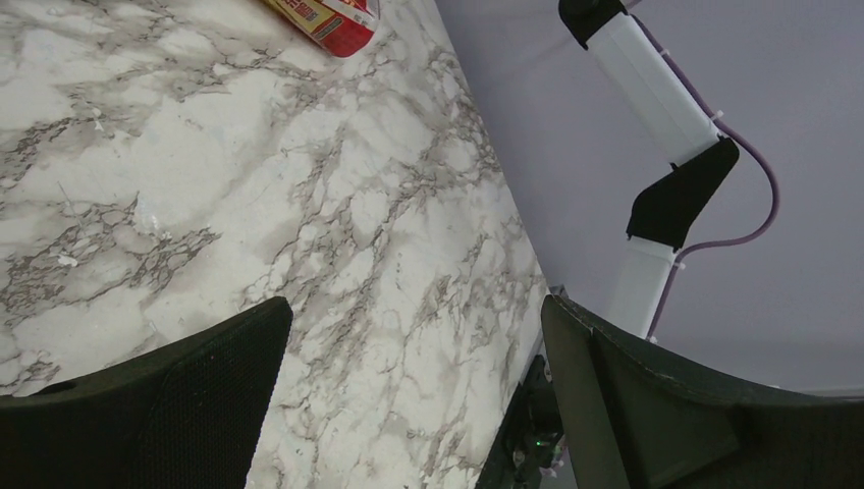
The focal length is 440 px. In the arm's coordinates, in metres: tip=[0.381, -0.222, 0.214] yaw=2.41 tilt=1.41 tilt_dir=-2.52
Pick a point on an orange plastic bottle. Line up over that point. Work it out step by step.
Orange plastic bottle: at (337, 20)
Spot straight below the gripper: (143, 367)
Error right in the picture: about 0.066 m
Error up in the picture: about 0.320 m
Picture right, in the arm's axes = (cos(yaw), sin(yaw)) = (cos(2.41), sin(2.41)) = (-0.744, 0.668)
Picture up, in the arm's axes = (-sin(yaw), cos(yaw)) = (-0.668, -0.744)
Move = error right * picture right + error up * picture up = 0.066 * (-0.744, 0.668) + 0.320 * (-0.668, -0.744) = (-0.263, -0.194) m
Target = tip + move = (0.381, -0.222) + (-0.263, -0.194) = (0.118, -0.416) m
Length of the move = sqrt((-0.263)^2 + (-0.194)^2) = 0.327 m
Lined up already (within 0.02 m)? 0.327 >= 0.02, so no
